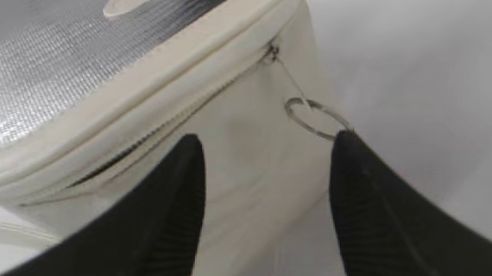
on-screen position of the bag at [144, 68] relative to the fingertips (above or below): above
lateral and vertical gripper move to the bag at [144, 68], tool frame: left: 3.9 cm; up: 2.1 cm
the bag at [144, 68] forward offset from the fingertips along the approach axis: 2.5 cm
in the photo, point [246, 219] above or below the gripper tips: below
